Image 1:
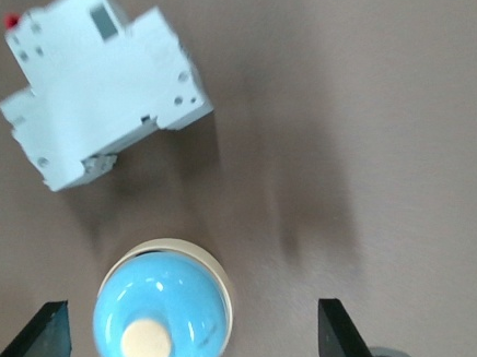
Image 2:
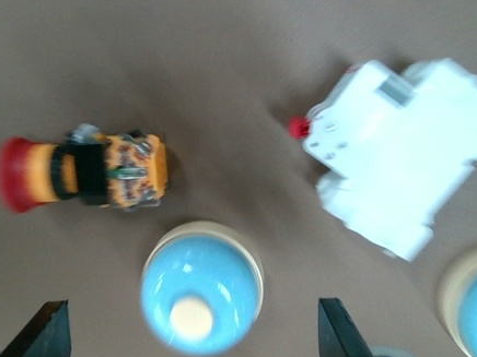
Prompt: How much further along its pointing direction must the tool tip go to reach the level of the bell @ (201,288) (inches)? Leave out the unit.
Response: 1.1

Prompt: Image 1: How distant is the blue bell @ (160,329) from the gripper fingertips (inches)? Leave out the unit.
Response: 0.6

